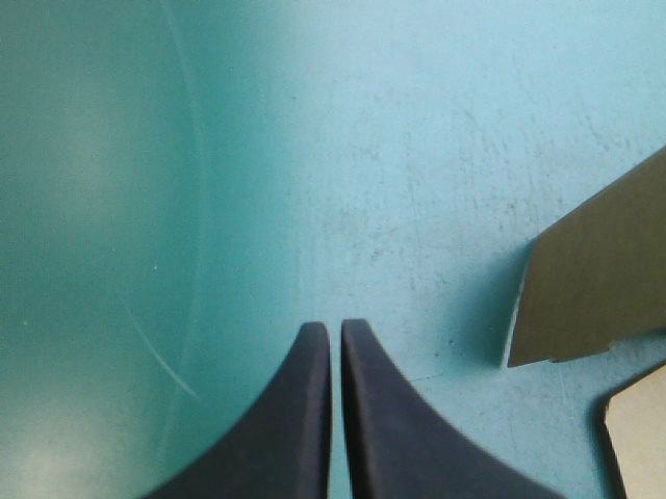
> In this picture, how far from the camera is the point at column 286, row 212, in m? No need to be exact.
0.38 m
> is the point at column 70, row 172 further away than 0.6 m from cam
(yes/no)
no
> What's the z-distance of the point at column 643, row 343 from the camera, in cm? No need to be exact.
37 cm
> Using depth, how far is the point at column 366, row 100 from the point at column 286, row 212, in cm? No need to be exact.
12 cm
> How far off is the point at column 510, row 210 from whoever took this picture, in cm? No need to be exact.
40 cm
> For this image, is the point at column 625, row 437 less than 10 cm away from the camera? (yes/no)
no
